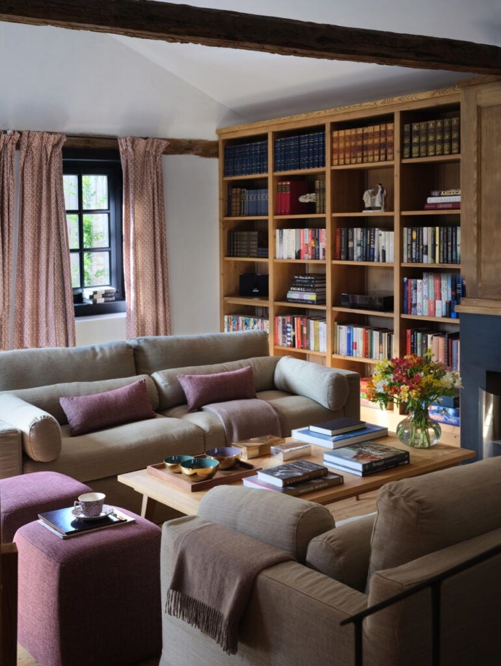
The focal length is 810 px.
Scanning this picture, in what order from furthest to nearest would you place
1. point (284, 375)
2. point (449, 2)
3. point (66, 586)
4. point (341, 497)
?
point (284, 375) → point (449, 2) → point (341, 497) → point (66, 586)

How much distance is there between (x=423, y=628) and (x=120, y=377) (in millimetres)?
3210

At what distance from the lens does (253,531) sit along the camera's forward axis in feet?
7.40

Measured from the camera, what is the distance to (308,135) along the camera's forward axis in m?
6.15

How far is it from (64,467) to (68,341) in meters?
2.30

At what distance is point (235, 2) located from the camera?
16.4ft

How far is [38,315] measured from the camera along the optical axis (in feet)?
19.6

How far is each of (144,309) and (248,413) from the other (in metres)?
2.28

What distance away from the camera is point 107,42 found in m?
6.17

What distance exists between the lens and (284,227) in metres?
6.72

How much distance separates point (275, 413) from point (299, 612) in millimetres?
2718

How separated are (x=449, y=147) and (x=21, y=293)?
3.14 meters

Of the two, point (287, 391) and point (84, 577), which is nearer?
point (84, 577)

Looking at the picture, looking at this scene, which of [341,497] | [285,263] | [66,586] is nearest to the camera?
[66,586]

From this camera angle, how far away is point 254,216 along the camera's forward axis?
6.75 metres

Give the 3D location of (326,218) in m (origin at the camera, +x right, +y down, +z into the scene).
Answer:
(0.57, -0.85, 6.04)

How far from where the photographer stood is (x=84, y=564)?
8.91 feet

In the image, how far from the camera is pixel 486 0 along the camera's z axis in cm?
436

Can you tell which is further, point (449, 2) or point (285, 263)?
point (285, 263)

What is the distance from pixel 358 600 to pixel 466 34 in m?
3.69

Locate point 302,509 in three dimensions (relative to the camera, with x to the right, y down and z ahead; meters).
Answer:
(0.14, 0.47, 2.17)

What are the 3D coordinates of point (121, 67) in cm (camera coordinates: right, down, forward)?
(-99, -205, 629)

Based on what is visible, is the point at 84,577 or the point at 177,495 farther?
the point at 177,495
